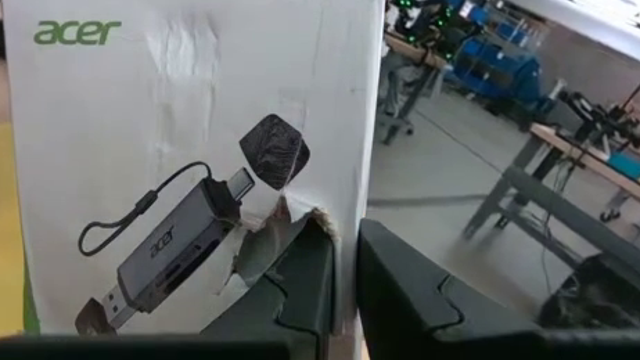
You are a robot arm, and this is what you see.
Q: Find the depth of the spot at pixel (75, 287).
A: The depth is 10.3 cm.
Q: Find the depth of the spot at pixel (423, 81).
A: The depth is 360.3 cm.
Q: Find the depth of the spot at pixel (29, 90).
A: The depth is 9.7 cm.
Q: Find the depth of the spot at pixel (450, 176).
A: The depth is 374.8 cm.
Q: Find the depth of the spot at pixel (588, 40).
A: The depth is 467.4 cm.
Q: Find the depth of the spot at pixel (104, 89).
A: The depth is 9.6 cm.
